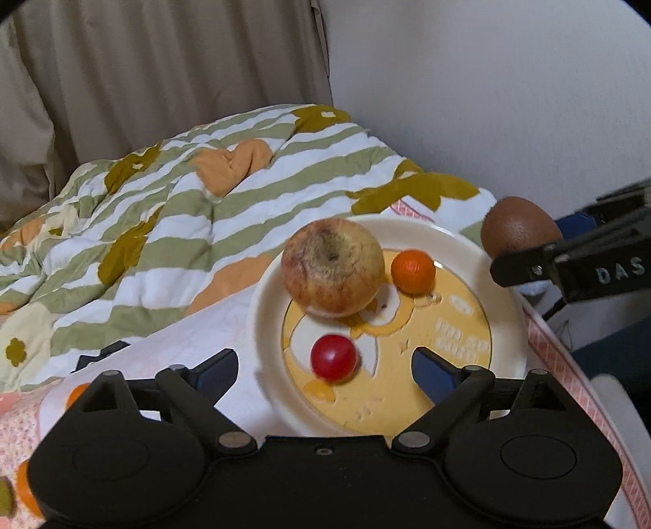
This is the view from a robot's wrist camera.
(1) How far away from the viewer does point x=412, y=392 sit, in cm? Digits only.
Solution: 19.4
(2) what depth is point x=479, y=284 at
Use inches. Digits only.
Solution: 9.0
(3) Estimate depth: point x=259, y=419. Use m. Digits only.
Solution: 0.193
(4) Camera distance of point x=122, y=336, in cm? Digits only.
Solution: 39.8
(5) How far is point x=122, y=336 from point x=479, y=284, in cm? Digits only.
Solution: 48.4
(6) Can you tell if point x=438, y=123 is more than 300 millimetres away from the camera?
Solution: yep
